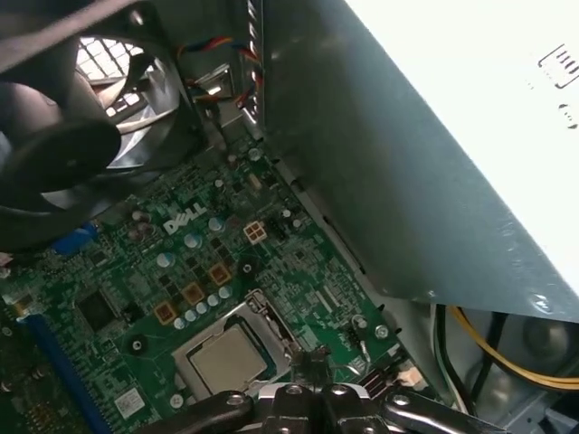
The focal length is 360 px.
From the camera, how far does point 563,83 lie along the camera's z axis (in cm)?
8.5

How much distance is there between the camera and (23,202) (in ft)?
0.454

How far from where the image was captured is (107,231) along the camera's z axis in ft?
0.692

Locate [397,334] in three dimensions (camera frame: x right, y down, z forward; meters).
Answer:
(0.068, 0.070, 0.222)

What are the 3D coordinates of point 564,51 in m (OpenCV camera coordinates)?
(0.068, -0.042, 0.087)

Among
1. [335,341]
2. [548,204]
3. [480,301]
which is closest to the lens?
[548,204]

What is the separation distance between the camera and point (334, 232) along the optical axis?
0.225 m

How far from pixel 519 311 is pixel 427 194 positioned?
4.2cm

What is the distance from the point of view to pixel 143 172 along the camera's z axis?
0.164 m

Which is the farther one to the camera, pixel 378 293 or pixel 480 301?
pixel 378 293

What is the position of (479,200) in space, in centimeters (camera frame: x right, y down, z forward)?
(4.7, -0.5, 8.7)

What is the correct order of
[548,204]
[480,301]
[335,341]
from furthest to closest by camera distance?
[335,341]
[480,301]
[548,204]

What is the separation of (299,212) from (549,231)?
0.494 feet

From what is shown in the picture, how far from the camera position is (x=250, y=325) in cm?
20.4

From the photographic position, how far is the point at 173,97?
0.140 metres

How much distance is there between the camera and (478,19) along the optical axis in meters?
0.087

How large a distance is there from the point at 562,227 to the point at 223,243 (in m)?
0.168

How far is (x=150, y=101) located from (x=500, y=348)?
24.6 centimetres

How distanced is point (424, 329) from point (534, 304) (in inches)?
5.52

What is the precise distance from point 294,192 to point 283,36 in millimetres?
111

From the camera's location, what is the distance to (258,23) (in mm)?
137

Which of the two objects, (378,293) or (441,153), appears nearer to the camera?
(441,153)

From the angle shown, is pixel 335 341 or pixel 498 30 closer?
pixel 498 30
